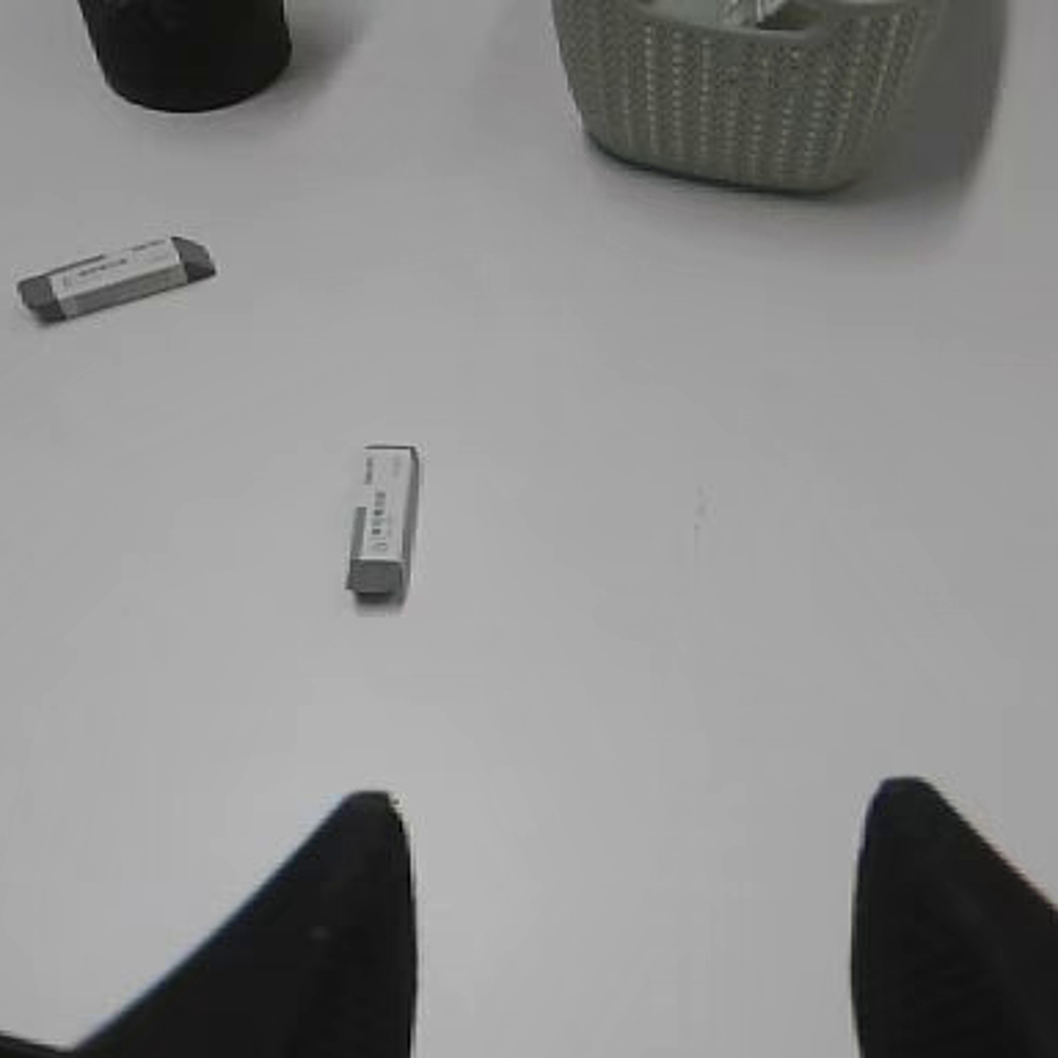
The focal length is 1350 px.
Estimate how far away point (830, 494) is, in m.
0.437
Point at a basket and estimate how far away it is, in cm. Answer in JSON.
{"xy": [789, 108], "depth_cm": 48.0}
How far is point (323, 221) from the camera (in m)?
0.504
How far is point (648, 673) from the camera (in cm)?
39.6
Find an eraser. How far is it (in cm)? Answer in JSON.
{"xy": [84, 287], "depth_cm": 46.6}
